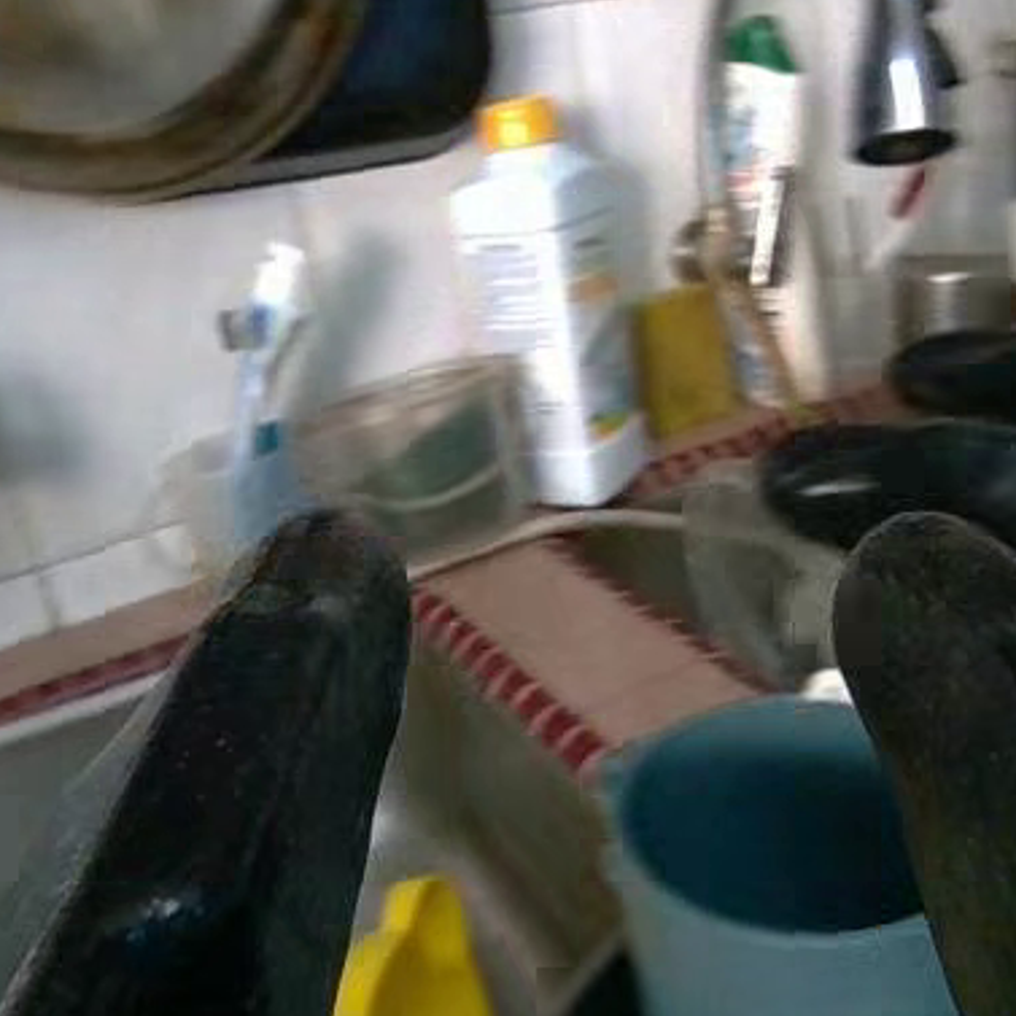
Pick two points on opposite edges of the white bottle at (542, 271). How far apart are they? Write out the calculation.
Actual size ~ 22.3 cm
Edge pixels: (521, 101), (572, 505)
Size in pixels = sqrt((572 - 521)**2 + (505 - 101)**2) = 407 px
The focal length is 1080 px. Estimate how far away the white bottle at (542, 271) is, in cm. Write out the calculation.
Depth = focal length * actual size / size in pixels = 1080 * 22.3 / 407 = 59.2 cm
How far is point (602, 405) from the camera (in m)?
0.616
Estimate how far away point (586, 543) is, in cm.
61.1
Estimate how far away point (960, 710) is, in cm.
8.0
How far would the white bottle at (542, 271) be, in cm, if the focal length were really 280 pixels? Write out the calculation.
Depth = focal length * actual size / size in pixels = 280 * 22.3 / 407 = 15.3 cm
